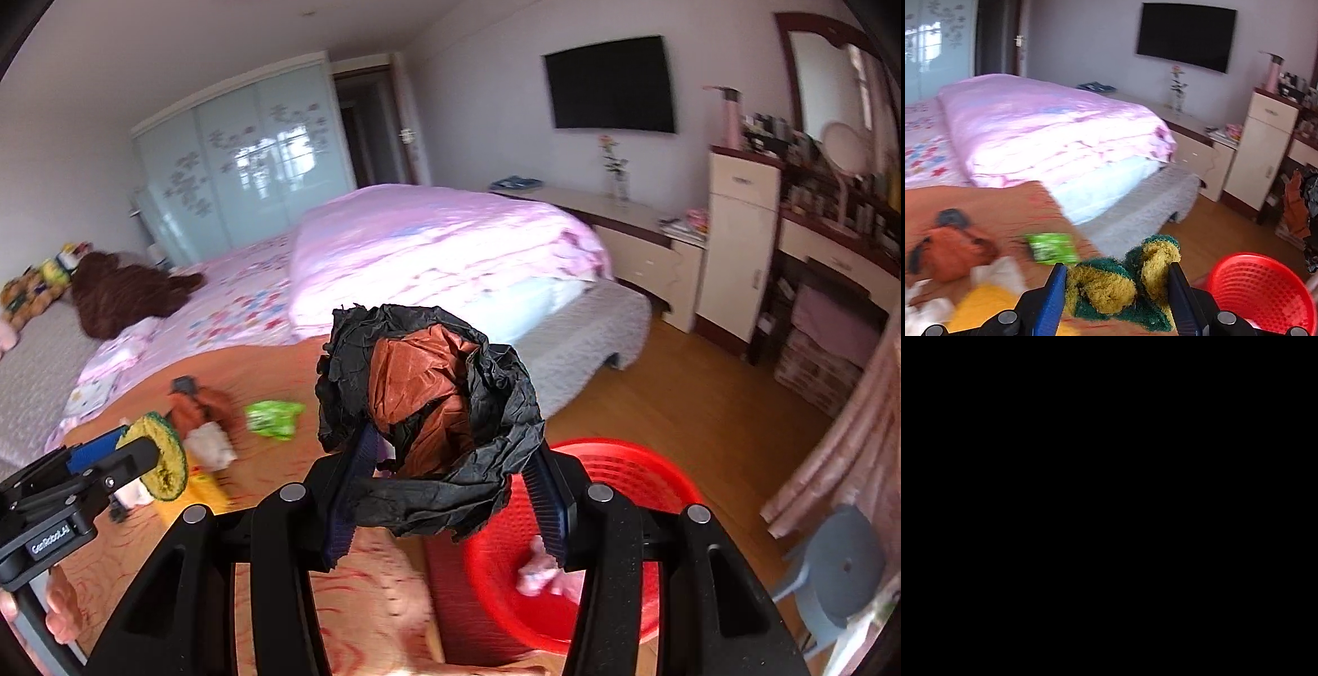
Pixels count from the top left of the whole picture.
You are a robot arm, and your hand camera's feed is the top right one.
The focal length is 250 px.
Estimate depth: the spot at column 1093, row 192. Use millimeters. ~869 mm.
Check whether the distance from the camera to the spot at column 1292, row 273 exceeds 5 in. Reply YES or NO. YES.
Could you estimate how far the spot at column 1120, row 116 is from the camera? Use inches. ~37.5 in.
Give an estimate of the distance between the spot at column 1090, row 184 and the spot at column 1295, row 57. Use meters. ~1.618 m.
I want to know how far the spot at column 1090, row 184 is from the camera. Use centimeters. ~85.3 cm.
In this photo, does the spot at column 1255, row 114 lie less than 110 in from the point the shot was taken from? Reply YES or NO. YES.
